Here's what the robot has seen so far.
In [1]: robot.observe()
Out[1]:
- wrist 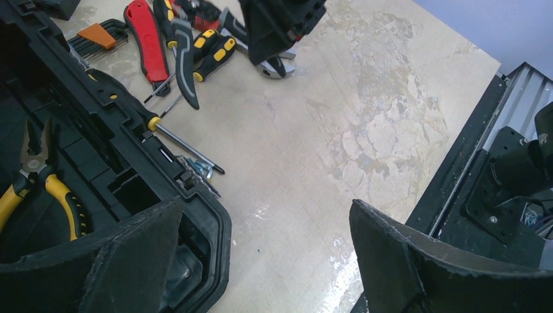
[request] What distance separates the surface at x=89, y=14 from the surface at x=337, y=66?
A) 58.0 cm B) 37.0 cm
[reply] B
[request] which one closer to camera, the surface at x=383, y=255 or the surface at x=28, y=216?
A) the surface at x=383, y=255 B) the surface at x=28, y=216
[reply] A
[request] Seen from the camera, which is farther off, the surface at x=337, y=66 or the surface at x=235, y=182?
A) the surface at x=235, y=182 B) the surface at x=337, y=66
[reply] B
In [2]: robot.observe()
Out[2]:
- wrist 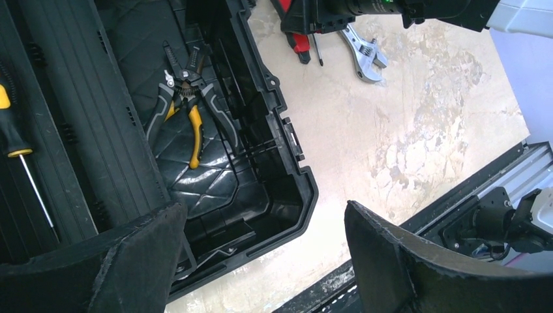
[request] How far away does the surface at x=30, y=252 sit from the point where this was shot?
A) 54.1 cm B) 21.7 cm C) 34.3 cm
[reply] B
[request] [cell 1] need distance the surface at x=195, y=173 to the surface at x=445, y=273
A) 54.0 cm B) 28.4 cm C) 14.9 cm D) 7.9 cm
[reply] B
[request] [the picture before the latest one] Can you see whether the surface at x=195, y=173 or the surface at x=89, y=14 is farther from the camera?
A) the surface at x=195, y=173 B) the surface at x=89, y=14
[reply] B
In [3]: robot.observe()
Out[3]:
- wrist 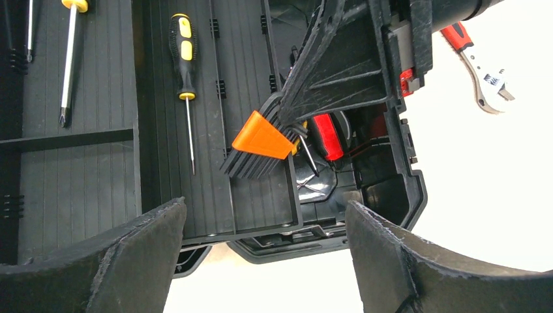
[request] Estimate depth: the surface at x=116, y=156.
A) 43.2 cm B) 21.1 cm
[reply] B
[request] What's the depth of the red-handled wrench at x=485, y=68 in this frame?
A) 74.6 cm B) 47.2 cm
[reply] B
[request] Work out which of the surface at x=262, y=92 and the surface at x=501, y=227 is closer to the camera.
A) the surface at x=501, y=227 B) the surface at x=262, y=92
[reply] B
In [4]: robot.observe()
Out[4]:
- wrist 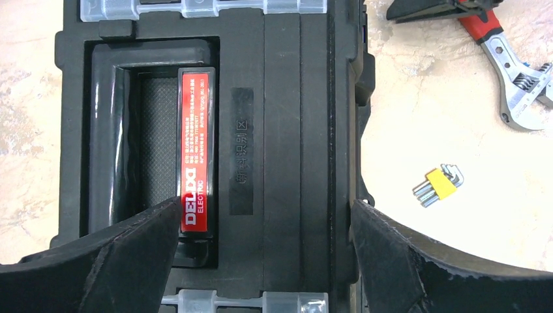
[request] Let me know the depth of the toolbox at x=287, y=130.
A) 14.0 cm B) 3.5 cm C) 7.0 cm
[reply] A
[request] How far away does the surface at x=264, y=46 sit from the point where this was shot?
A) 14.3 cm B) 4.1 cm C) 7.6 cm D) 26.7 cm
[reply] A
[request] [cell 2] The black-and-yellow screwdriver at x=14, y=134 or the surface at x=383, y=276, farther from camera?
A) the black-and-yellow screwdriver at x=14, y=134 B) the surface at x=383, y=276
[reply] A
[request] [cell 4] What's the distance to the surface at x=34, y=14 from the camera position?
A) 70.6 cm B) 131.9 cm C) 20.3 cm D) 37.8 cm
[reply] D
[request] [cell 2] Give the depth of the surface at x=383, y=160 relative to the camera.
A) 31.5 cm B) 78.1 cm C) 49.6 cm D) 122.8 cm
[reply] C
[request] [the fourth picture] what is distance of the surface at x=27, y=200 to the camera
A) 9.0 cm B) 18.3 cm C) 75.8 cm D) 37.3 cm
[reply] D
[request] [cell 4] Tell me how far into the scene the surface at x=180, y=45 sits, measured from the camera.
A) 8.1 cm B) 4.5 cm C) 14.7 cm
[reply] C
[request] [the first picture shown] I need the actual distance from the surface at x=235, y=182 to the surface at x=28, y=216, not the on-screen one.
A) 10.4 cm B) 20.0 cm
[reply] B
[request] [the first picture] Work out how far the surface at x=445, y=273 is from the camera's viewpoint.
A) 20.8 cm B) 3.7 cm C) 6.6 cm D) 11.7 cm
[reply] C
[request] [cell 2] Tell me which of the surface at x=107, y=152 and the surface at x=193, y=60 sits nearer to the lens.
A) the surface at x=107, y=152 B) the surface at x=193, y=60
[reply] A
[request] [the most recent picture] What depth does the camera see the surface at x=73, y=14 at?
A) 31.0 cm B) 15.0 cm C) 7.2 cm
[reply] B
